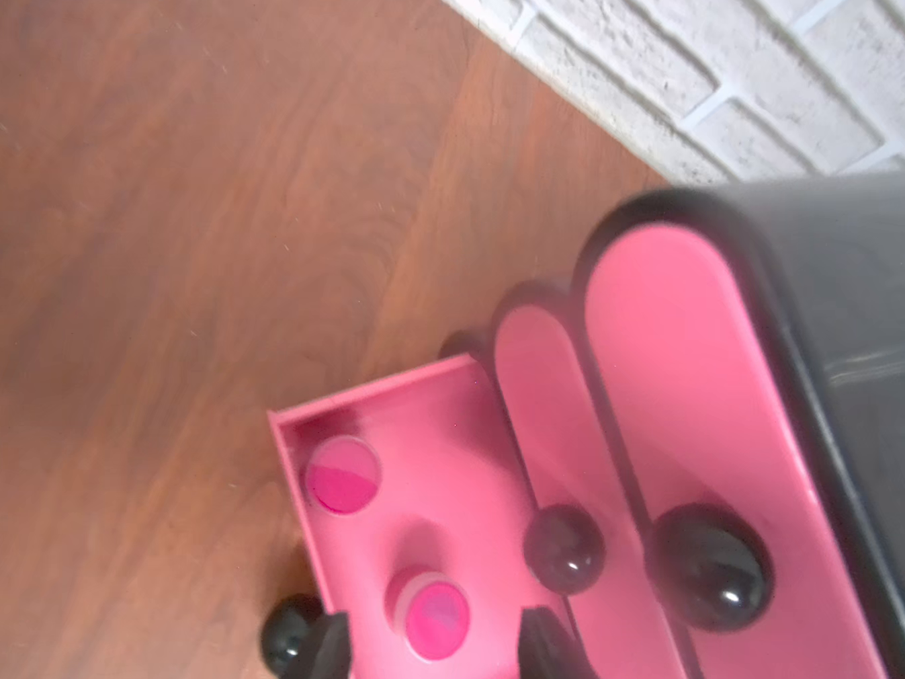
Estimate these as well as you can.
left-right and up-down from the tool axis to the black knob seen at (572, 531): 5 cm to the right, 5 cm down
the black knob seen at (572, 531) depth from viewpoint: 18 cm
